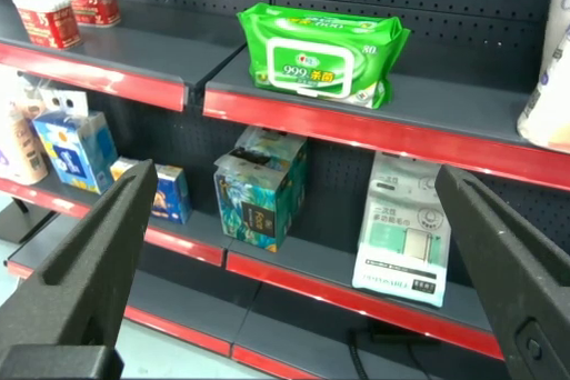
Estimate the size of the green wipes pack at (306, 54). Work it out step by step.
Actual size ≈ 18.6 cm
Edges: (249, 48), (392, 64)
Size in the image = √((392 − 249)² + (64 − 48)²) = 144 px
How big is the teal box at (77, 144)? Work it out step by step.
Actual size ≈ 18.8 cm
Edges: (66, 114), (95, 192)
Size in the image = √((95 − 66)² + (192 − 114)²) = 83 px
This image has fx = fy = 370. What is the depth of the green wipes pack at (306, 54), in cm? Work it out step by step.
Depth = focal length × actual size / size in the image = 370 × 18.6 / 144 = 47.8 cm
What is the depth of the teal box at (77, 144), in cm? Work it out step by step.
Depth = focal length × actual size / size in the image = 370 × 18.8 / 83 = 83.8 cm
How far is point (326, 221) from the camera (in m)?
0.858
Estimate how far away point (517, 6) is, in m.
0.587
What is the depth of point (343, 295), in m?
0.725
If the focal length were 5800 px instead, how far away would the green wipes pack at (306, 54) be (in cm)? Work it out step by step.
Depth = focal length × actual size / size in the image = 5800 × 18.6 / 144 = 749.2 cm
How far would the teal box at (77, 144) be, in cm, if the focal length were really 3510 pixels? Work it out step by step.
Depth = focal length × actual size / size in the image = 3510 × 18.8 / 83 = 795.0 cm
